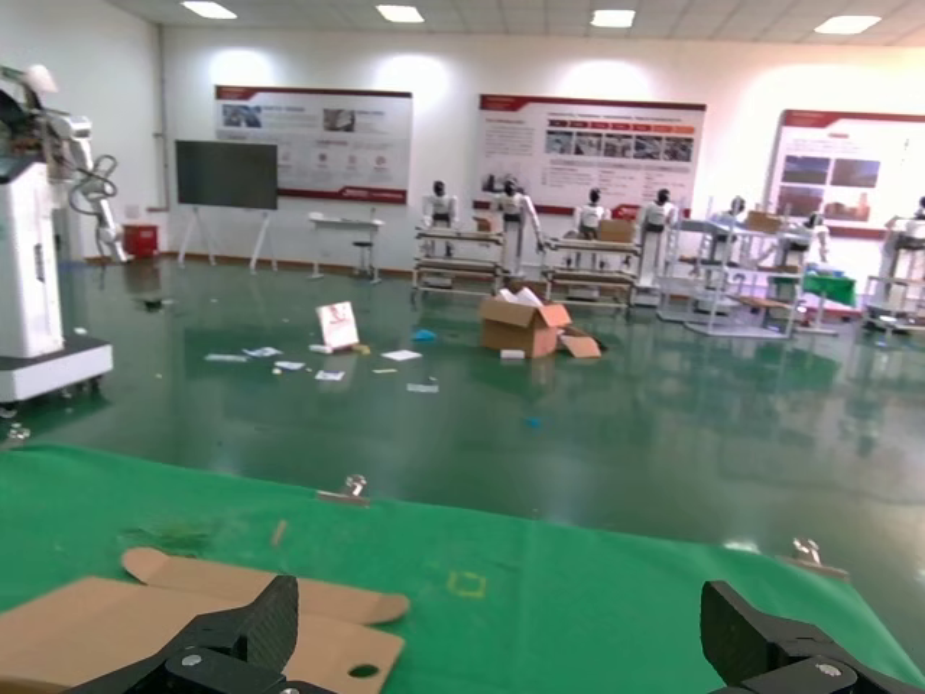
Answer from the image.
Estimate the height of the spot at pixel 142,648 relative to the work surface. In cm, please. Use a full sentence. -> The spot at pixel 142,648 is 2.6 centimetres above the work surface.
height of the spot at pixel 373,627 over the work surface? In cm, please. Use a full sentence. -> The spot at pixel 373,627 is 0.0 centimetres above the work surface.
